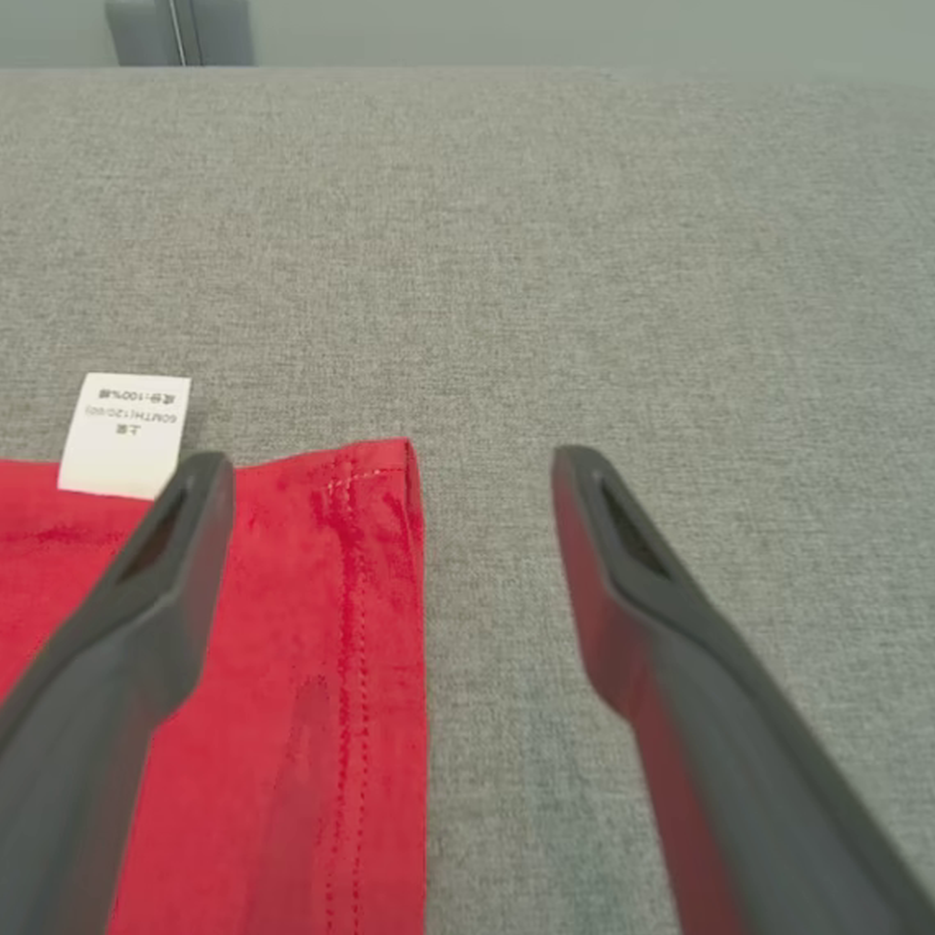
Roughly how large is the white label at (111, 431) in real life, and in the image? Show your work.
Actual span: about 2.7 cm
Endpoints: (71, 425), (180, 442)
Span in pixels = sqrt((180 - 71)^2 + (442 - 425)^2) = 110 px
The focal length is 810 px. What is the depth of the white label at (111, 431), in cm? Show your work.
Distance = focal length * actual span / span in pixels = 810 * 2.7 / 110 = 19.9 cm
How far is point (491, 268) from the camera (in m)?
0.242
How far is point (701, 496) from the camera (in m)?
0.200
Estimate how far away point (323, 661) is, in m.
0.170
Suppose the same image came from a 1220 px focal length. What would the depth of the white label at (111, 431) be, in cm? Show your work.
Distance = focal length * actual span / span in pixels = 1220 * 2.7 / 110 = 29.9 cm
